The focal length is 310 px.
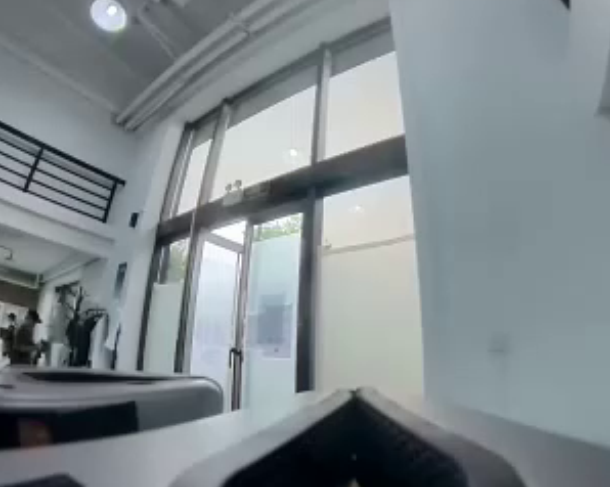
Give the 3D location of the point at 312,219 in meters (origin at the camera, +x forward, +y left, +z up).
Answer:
(2.445, -0.054, 0.186)

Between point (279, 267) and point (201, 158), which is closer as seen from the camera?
point (279, 267)

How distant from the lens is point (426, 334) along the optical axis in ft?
4.67

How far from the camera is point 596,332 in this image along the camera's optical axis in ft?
3.09

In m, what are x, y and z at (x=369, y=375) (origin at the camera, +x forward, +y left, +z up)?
(1.882, -0.396, -0.857)

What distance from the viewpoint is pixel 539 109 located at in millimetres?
1326

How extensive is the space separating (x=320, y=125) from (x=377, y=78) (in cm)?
70.6

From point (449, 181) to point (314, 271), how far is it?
1202mm

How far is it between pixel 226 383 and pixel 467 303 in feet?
6.94

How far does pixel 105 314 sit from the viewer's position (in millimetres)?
3468

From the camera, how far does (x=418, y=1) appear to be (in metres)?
2.14

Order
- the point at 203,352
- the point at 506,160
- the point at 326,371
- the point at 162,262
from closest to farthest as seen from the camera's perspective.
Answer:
the point at 506,160 → the point at 326,371 → the point at 203,352 → the point at 162,262

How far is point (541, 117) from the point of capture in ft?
4.30

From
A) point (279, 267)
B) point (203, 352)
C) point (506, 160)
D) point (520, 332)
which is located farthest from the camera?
point (203, 352)

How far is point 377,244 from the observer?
2.12 m

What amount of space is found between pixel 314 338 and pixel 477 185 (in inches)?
59.20

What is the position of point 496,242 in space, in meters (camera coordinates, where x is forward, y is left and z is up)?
(1.328, -0.930, -0.001)

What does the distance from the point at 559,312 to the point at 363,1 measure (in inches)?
129.99

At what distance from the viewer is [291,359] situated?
225.0 cm

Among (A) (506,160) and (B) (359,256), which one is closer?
(A) (506,160)

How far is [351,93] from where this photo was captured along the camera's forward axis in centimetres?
274.4

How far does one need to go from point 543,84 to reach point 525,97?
0.15 m

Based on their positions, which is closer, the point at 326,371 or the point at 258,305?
the point at 326,371
